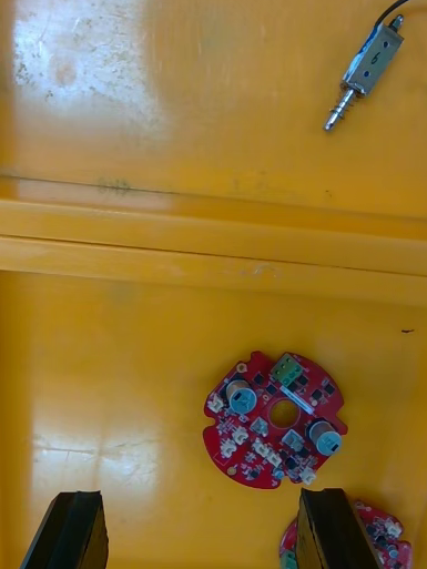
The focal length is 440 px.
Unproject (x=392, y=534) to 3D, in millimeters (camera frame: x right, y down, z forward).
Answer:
(123, 172, 295)

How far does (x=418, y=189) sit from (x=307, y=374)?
4.95 inches

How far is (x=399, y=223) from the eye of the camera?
9.74 inches

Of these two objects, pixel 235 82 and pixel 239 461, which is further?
pixel 239 461

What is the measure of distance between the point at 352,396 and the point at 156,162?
0.189m

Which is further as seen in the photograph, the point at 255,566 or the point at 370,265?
the point at 255,566

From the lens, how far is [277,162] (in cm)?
24.2

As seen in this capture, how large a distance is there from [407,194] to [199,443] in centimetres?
20.0

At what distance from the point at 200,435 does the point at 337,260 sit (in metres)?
0.158

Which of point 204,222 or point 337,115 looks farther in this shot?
point 337,115

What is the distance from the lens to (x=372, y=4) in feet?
0.732

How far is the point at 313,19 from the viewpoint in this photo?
224 millimetres

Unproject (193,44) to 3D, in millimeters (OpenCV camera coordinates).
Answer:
(-10, -123, 226)

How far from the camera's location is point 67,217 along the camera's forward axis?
0.598 feet

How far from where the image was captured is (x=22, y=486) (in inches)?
11.49

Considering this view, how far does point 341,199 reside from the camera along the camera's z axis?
0.816ft

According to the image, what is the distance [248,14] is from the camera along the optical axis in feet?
0.731

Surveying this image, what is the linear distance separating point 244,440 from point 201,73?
0.699 ft

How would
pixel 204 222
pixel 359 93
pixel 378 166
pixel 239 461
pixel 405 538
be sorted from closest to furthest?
pixel 204 222
pixel 359 93
pixel 378 166
pixel 239 461
pixel 405 538

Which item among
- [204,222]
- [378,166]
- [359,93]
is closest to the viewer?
[204,222]

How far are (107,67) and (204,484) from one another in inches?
10.40

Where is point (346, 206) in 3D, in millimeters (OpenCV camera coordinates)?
(75, -44, 250)

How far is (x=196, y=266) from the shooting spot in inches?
7.47
